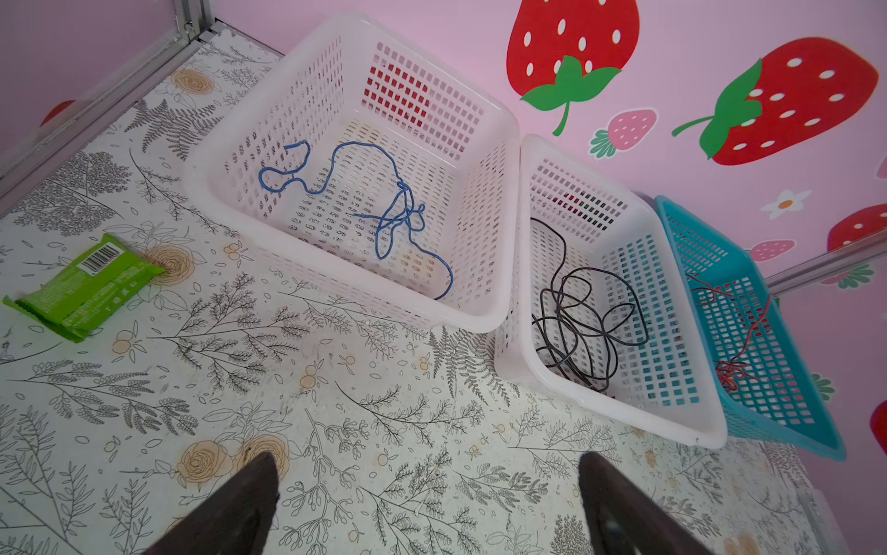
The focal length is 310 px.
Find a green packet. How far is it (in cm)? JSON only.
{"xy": [83, 288], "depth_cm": 23.2}
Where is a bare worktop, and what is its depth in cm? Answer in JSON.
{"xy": [336, 433], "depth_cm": 27.2}
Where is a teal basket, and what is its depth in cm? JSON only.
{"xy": [787, 435], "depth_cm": 37.3}
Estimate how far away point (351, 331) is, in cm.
31.7
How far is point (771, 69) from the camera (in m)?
0.420
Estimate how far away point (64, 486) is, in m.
0.197
